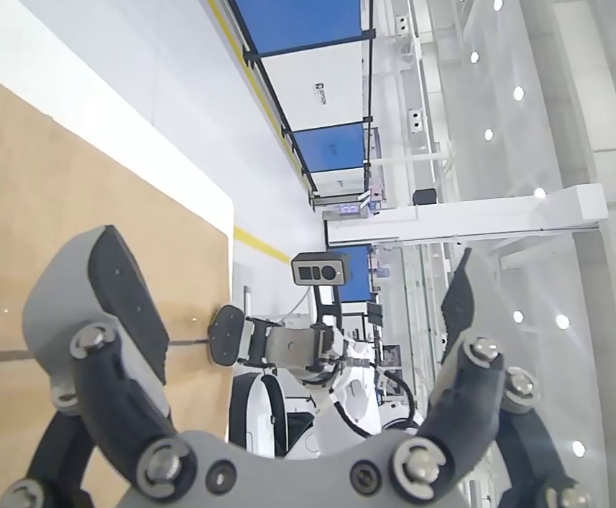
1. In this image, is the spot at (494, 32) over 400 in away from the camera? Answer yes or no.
no
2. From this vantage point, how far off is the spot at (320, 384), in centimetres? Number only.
41.6
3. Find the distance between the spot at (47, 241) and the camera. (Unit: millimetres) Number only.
164
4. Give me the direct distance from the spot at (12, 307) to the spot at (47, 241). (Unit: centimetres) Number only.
3.5
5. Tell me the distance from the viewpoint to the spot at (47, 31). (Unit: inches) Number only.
13.2
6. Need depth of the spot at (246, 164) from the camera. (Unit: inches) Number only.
114.1
